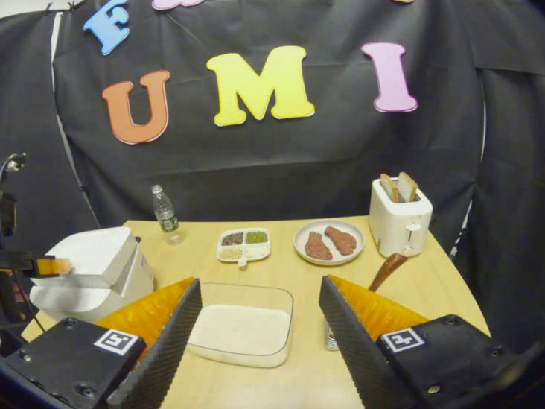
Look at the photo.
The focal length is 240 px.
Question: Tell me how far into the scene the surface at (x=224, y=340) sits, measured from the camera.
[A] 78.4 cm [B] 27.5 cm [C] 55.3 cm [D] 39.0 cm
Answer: D

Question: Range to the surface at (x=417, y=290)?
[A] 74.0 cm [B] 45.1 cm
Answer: B

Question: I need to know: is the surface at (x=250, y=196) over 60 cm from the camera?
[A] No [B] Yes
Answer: B

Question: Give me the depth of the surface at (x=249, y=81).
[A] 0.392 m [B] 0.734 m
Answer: B

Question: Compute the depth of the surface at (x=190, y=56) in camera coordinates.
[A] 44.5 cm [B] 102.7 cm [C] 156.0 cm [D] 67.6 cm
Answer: D

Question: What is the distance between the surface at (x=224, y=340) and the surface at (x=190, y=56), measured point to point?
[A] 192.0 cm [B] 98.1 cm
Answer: B

